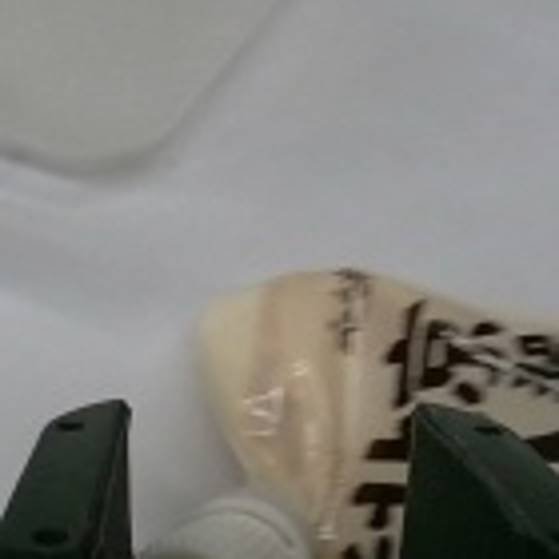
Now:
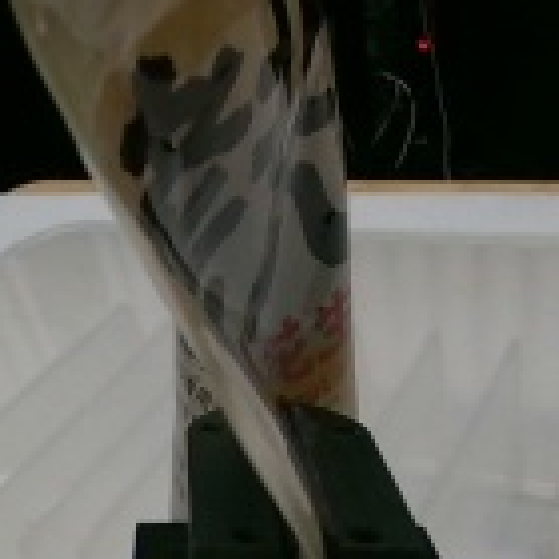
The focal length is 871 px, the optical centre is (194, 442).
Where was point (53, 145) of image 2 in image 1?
out of view
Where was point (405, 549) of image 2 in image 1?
on the gripper
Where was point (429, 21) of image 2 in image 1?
out of view
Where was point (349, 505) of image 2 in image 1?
on the gripper
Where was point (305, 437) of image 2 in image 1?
on the gripper
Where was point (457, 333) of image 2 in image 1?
out of view
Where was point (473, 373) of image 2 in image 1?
out of view
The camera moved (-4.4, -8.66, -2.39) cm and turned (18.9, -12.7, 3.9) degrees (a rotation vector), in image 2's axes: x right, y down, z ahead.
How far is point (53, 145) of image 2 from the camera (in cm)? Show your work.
Match in image 1: out of view, so can't triangulate
Depth by eye ≈ 154.3 cm
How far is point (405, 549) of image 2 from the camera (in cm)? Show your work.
Match in image 1: it moves with the camera, so can't triangulate
Depth by eye ≈ 7.7 cm
